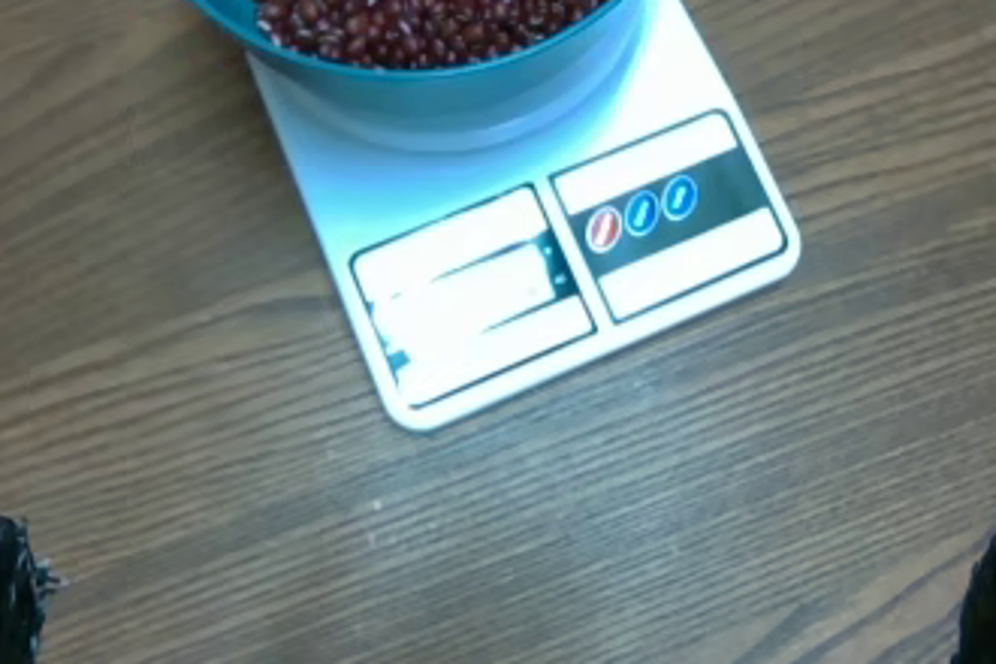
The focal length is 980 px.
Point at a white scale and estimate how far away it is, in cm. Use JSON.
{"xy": [544, 227], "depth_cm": 33.1}
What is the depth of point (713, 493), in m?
0.32
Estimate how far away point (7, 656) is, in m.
0.09
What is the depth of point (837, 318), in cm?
34.3
